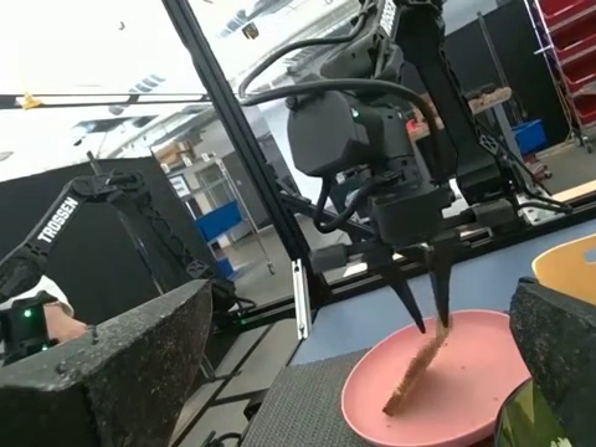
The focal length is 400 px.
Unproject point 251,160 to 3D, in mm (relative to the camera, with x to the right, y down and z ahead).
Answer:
(-83, -113, 726)

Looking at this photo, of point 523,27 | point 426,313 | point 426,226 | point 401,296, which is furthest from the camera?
point 523,27

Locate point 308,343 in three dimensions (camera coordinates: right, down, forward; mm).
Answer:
(18, 195, 649)

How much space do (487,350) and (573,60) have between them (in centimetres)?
414.6

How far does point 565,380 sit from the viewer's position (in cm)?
8.0

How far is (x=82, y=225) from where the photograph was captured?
249.7 cm

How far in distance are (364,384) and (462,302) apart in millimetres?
191

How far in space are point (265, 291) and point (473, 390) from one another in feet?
12.048

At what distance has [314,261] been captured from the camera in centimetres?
35.4

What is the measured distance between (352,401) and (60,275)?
7.565 ft

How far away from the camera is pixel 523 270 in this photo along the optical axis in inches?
20.98

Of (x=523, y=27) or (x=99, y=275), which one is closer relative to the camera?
(x=99, y=275)

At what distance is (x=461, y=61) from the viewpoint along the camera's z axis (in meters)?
3.746

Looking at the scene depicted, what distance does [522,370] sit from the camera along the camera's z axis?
0.348m

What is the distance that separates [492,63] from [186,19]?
12.368 feet

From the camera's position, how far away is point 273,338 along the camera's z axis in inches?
123.20

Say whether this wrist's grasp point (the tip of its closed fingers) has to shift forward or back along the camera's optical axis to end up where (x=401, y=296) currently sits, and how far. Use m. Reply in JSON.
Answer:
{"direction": "forward", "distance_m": 0.246}

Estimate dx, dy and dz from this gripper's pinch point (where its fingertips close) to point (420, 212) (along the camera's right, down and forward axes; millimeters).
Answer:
(77, -27, 191)

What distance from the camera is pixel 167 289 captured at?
287.1 centimetres

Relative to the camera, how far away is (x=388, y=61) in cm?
34.4

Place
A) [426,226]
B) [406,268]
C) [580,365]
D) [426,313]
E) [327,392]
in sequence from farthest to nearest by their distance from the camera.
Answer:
[406,268] > [426,313] > [327,392] > [426,226] > [580,365]

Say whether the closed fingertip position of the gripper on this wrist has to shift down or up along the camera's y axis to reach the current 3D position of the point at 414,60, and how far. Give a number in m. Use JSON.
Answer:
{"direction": "up", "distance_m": 0.255}

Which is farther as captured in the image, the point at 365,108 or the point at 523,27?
the point at 523,27

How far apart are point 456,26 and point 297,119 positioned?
4144 mm

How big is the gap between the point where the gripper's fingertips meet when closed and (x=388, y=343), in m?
0.393

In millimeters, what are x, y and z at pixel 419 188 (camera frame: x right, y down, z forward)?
(95, -28, 308)

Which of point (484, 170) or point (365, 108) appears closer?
point (365, 108)
